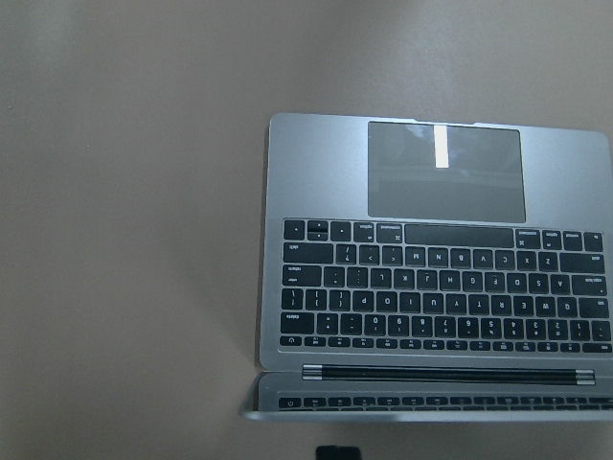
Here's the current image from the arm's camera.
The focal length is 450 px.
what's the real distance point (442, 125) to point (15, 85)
around 0.370 metres
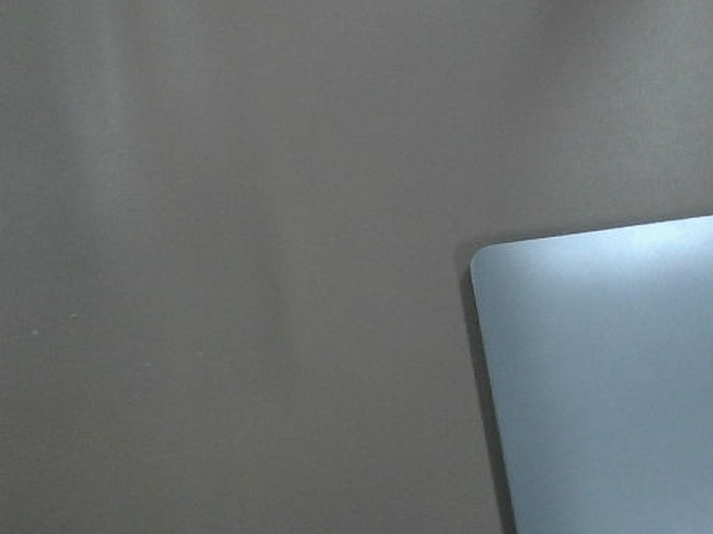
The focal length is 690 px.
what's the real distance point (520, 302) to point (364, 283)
around 0.084 metres
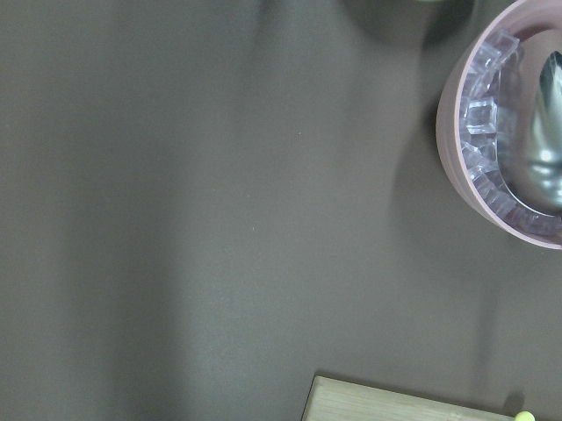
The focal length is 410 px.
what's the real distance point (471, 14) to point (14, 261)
around 0.476 metres
